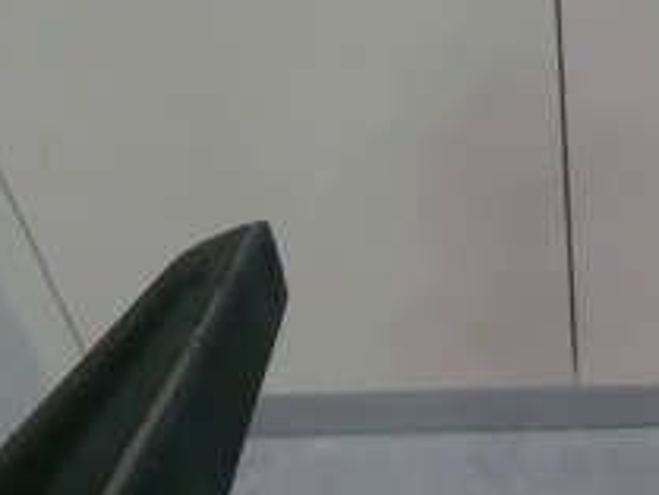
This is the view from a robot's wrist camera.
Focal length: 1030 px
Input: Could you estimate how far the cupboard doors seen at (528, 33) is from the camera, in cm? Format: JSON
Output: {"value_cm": 67.8}
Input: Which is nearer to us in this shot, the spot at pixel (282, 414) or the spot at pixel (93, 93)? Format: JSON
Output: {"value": "spot at pixel (93, 93)"}
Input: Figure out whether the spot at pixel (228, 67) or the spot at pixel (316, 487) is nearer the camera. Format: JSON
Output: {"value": "spot at pixel (228, 67)"}
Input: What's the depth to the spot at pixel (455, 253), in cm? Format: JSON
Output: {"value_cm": 81.0}
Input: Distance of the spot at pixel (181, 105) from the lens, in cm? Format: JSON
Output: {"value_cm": 75.7}
